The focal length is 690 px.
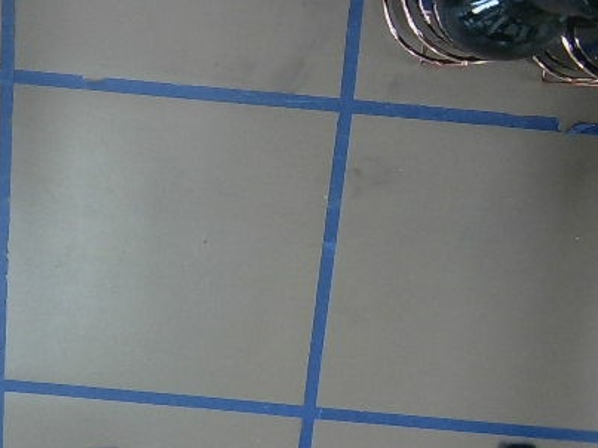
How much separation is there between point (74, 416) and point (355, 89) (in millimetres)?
334

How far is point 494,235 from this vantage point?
525 mm

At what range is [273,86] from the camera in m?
0.495

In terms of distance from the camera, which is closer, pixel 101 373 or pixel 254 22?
pixel 254 22

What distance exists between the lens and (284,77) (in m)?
0.494

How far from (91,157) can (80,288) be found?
0.101 meters

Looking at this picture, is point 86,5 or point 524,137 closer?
point 86,5

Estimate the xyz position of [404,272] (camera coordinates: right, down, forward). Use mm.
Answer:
(79, 36, 528)

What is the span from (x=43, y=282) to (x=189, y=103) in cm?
17.7

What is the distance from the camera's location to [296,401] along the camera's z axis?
1.790ft

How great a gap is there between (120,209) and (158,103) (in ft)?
0.277

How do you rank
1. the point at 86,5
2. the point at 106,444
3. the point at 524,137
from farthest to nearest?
the point at 106,444 → the point at 524,137 → the point at 86,5

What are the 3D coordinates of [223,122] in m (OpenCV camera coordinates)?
(-0.055, -0.074, 0.499)

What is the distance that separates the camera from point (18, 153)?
1.628ft

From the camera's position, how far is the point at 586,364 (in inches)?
21.66

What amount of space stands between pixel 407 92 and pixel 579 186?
0.477 ft

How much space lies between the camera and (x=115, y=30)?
48.1 centimetres

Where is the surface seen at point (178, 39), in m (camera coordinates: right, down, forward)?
(-0.085, -0.132, 0.485)

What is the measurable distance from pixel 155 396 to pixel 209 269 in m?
0.114

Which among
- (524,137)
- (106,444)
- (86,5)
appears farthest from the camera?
(106,444)

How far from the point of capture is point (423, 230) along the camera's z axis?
52.2 cm

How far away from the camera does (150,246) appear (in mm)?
515
